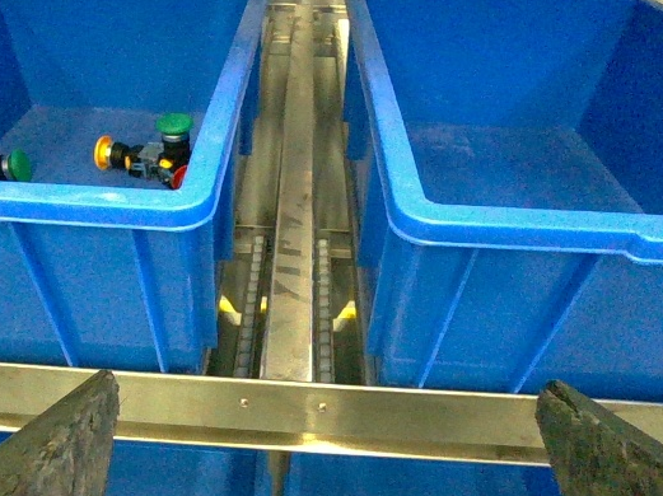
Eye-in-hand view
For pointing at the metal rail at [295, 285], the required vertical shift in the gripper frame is down.
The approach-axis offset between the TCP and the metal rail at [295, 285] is 28.5 centimetres.
